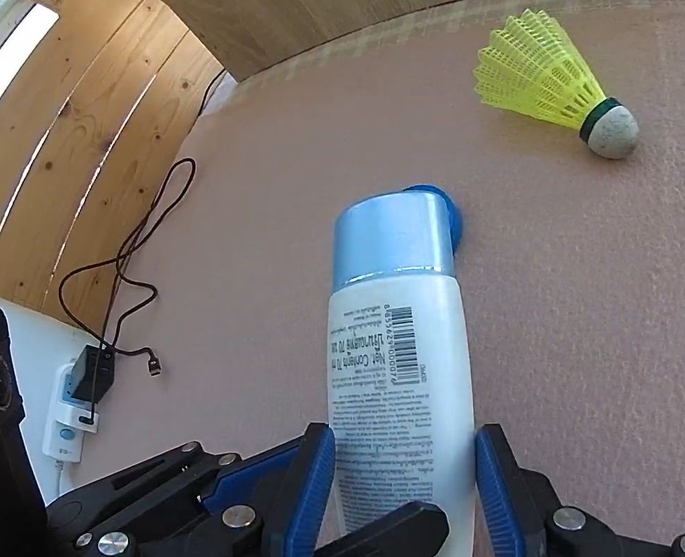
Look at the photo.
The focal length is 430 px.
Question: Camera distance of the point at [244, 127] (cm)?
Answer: 43.9 centimeters

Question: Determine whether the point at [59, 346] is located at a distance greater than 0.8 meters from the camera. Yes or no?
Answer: no

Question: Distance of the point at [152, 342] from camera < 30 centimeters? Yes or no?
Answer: no

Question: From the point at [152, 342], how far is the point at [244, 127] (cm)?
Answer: 24.0 centimeters

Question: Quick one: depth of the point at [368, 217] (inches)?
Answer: 5.3 inches

